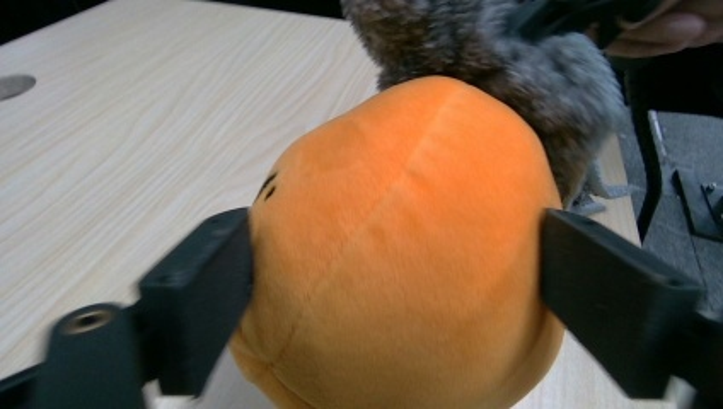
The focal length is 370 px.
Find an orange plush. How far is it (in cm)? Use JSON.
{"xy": [398, 319], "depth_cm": 7.7}
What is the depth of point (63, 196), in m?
0.239
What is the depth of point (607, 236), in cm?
7.7
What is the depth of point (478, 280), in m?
0.093
